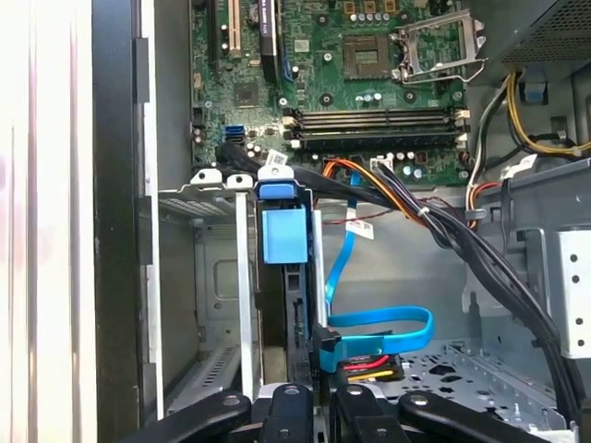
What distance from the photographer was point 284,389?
4.55 inches

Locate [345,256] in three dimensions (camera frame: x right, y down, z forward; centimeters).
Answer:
(3.8, 2.1, 26.9)

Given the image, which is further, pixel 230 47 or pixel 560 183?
pixel 230 47

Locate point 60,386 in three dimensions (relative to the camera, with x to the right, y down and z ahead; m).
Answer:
(-0.214, 0.146, 0.331)

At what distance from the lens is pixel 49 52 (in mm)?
352

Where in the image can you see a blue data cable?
[390,344]

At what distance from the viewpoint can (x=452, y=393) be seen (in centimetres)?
23.9

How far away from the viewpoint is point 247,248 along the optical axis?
184 millimetres

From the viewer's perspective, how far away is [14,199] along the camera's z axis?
34.2cm

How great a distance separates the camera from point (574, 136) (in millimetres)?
333

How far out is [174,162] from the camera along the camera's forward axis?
26.7cm

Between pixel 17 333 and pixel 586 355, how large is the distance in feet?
1.405

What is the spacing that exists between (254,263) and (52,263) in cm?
25.8

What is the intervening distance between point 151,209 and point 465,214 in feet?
0.828

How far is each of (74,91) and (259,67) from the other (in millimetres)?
183

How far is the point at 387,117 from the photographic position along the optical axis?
0.321m

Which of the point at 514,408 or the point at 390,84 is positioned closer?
the point at 514,408
